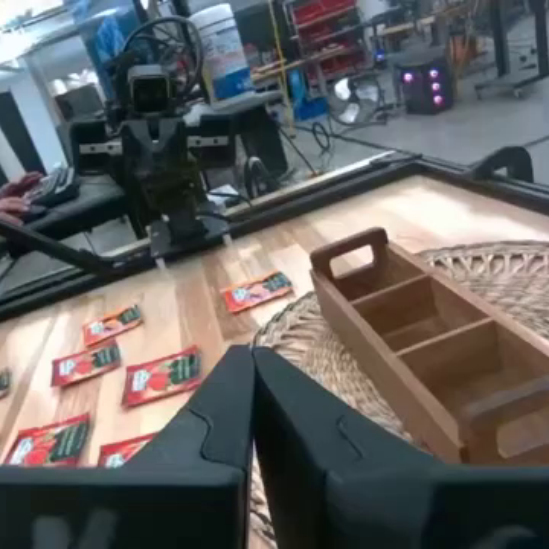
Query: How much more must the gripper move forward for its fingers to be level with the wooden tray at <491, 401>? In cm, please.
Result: 9.5
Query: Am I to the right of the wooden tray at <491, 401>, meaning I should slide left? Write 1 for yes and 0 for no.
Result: 0
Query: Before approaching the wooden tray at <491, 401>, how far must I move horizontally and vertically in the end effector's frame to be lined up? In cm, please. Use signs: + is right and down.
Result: 12.2, 7.6
